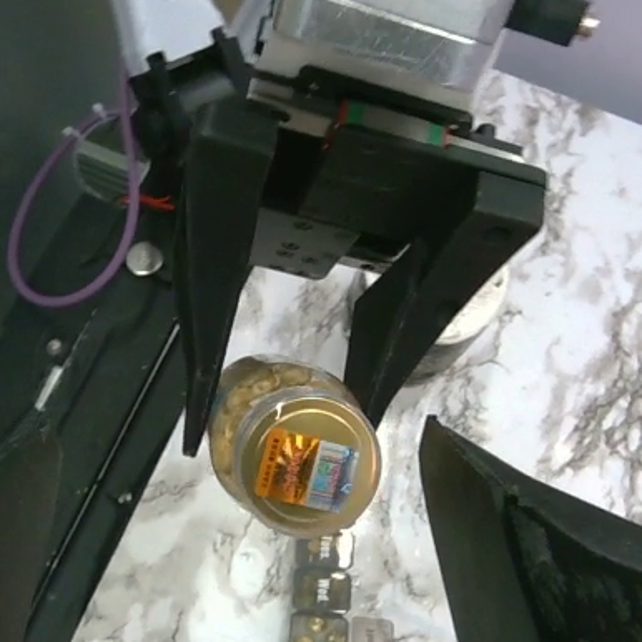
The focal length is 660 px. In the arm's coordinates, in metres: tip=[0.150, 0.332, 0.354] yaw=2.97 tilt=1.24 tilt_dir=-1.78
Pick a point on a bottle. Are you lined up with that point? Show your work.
Bottle: at (295, 451)
Where the gripper would land, going straight down: (232, 468)
Offset right in the image ≈ 0.017 m
Offset up in the image ≈ 0.004 m
Image right, in the arm's axes = (cos(yaw), sin(yaw)) = (cos(2.97), sin(2.97)) = (-0.985, 0.171)
Image up, in the arm's axes = (-sin(yaw), cos(yaw)) = (-0.171, -0.985)
Move = offset right × image right + offset up × image up = 0.017 × (-0.985, 0.171) + 0.004 × (-0.171, -0.985) = (-0.017, -0.001) m
New position = tip + move = (0.150, 0.332) + (-0.017, -0.001) = (0.133, 0.331) m
Length of the move = √((-0.017)² + (-0.001)²) = 0.017 m
Lined up (within 0.02 m)? 0.017 < 0.02, so yes
